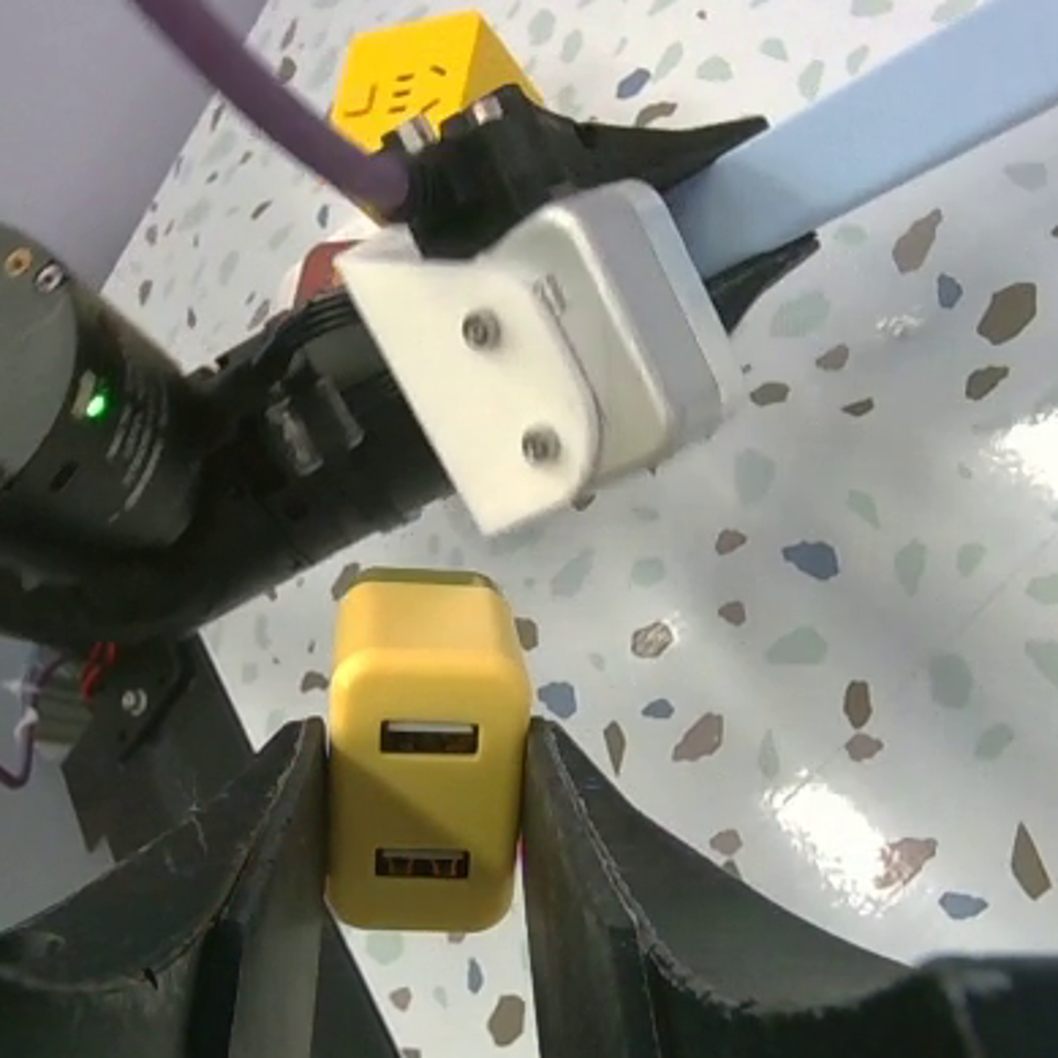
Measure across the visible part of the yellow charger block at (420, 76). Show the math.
True size ≈ 6.6 cm
Opposite edges: (335, 100), (507, 52)
Apparent size = √((507 - 335)² + (100 - 52)²) = 179 px
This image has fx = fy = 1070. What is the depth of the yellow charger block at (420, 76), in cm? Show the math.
Depth = focal length · true size / apparent size = 1070 · 6.6 / 179 = 39.5 cm
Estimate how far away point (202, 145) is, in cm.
68.1
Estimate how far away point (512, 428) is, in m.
0.167
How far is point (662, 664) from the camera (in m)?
0.359
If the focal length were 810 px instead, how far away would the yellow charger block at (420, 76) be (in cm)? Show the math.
Depth = focal length · true size / apparent size = 810 · 6.6 / 179 = 29.9 cm
